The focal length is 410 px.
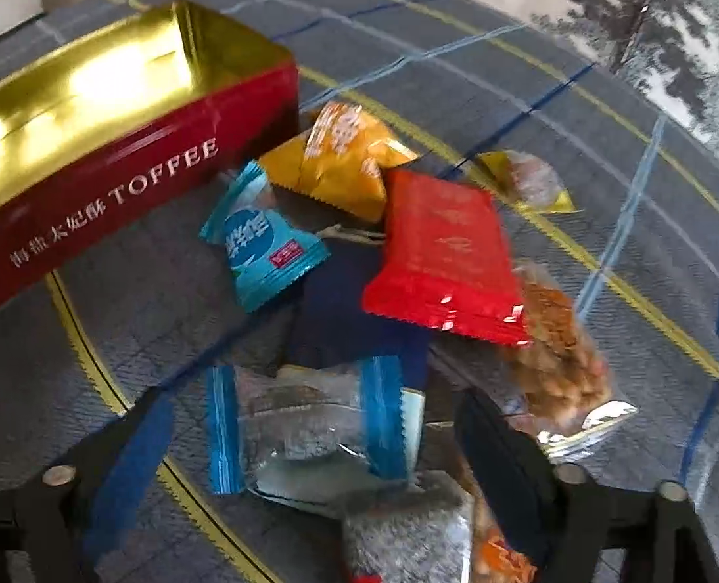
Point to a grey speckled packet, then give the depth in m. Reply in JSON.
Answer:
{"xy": [400, 564], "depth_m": 0.093}

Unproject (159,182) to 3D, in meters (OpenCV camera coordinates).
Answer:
(-0.099, -0.055, 0.178)

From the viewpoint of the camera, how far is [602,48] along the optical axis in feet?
2.16

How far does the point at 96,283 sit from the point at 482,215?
186mm

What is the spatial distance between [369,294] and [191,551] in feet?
0.37

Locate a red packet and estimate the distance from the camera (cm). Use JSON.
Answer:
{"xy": [440, 257], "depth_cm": 15.0}

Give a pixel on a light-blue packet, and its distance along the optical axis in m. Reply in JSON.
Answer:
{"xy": [262, 249], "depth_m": 0.158}

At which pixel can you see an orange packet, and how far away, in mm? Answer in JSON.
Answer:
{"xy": [348, 157], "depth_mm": 176}

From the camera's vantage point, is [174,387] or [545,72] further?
[545,72]

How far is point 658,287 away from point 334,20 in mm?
358

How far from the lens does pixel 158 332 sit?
0.510 feet

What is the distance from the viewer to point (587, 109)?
0.30 m

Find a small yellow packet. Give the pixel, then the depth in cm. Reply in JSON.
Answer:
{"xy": [529, 180], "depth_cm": 20.2}

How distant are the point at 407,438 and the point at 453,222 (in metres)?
0.09

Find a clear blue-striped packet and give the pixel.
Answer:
(309, 427)

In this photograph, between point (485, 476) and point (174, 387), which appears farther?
point (174, 387)

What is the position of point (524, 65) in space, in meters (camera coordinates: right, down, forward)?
(0.168, -0.217, 0.327)

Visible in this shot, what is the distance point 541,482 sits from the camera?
2.78 inches

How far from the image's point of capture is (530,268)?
182mm

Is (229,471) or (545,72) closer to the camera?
(229,471)

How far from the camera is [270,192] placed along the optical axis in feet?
0.57

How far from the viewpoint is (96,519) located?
0.05 metres

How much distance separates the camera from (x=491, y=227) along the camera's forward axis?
17.4cm
